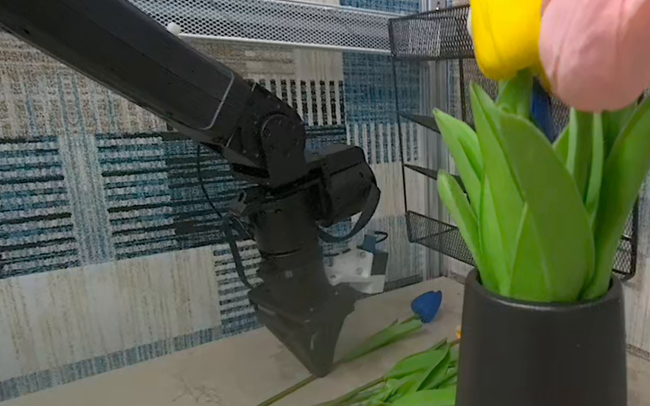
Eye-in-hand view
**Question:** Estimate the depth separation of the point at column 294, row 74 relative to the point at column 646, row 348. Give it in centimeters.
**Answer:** 23.1

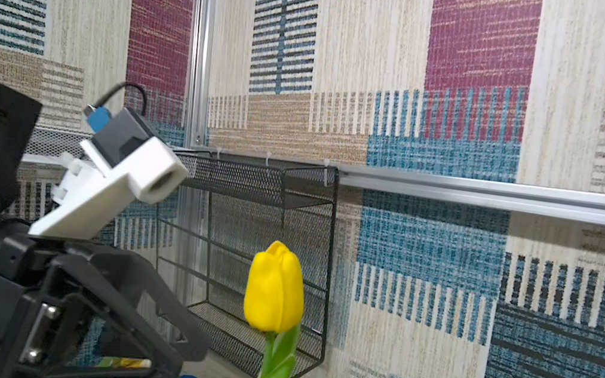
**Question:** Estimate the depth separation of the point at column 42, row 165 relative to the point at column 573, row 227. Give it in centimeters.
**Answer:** 21.2

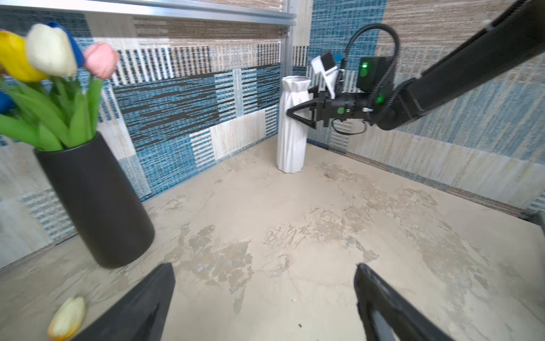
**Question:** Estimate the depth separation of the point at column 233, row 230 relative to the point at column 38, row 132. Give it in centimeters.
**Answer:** 18.5

